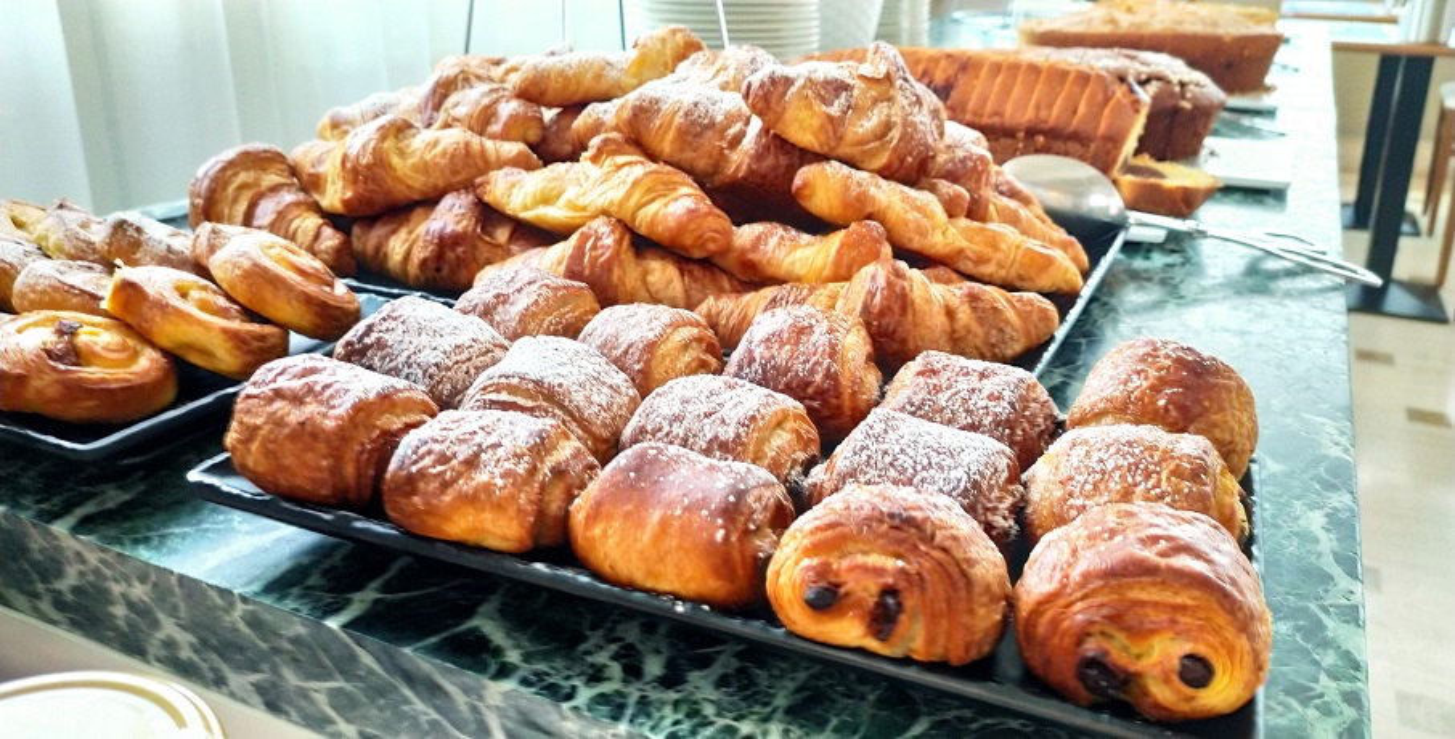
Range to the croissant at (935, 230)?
Approximately 25.8 in
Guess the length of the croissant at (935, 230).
Approximately 5.1 in
